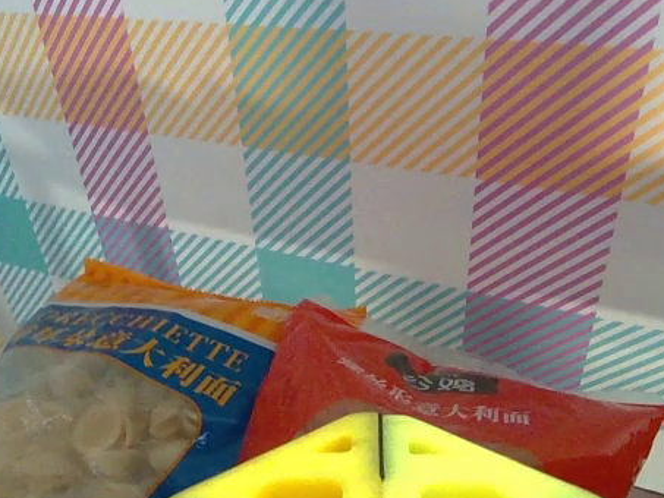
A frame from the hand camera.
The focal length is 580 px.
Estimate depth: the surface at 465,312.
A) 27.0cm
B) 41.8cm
B) 41.8cm
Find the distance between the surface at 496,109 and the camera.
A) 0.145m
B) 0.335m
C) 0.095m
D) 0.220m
B) 0.335m
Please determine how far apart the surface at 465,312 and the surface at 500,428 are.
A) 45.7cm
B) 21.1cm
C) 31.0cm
B) 21.1cm
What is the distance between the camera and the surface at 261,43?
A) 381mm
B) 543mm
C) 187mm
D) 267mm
A) 381mm
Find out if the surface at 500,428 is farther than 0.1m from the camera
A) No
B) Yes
B) Yes
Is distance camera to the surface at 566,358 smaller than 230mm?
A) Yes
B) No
B) No
